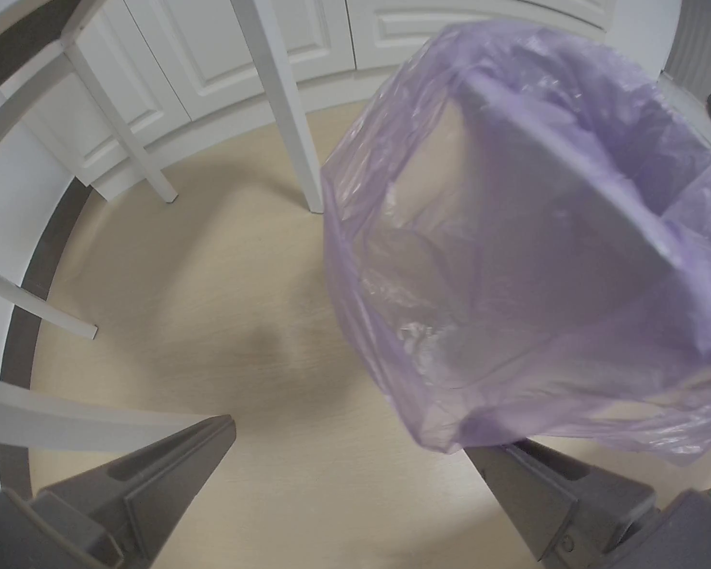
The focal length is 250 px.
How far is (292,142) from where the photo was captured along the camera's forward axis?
0.872ft

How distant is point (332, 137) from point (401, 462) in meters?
0.562

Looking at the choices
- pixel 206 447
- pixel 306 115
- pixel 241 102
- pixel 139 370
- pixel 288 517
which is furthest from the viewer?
pixel 306 115

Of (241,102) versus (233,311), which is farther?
(241,102)

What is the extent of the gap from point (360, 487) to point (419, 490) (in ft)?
0.196

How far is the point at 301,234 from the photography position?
35.9cm

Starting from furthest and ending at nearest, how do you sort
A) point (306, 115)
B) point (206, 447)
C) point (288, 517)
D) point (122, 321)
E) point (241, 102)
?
point (306, 115) > point (241, 102) > point (122, 321) > point (288, 517) > point (206, 447)

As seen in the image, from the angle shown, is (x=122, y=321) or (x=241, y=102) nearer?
(x=122, y=321)

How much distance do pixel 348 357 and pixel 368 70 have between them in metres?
0.621

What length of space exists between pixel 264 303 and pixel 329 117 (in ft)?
1.539

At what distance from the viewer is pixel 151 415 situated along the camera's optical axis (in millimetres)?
254

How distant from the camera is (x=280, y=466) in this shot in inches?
8.71

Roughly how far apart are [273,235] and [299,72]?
0.406m

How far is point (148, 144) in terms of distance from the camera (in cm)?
46.7

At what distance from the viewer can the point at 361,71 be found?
48.2cm

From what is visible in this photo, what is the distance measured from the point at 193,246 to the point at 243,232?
0.101 meters

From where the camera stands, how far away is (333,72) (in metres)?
0.467

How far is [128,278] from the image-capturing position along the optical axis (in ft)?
1.232

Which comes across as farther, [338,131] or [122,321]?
[338,131]

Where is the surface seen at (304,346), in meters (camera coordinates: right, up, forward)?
(-0.060, -0.072, 0.281)

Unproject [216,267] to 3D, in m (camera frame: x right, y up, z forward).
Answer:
(-0.214, 0.028, 0.352)

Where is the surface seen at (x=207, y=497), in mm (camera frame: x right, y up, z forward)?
(-173, -251, 204)

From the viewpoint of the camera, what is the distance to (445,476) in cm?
20.1
